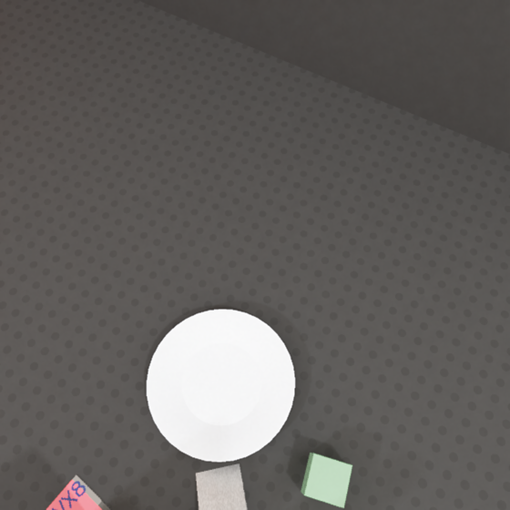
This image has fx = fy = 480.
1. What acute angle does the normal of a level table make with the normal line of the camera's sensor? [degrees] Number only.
22
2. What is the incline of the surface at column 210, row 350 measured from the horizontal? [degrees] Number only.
1
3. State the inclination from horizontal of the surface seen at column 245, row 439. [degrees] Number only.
25
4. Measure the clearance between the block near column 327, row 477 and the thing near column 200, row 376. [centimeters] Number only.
4
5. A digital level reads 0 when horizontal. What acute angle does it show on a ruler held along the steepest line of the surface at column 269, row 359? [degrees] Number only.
26
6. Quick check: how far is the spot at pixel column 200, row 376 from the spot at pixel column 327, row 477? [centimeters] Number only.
15
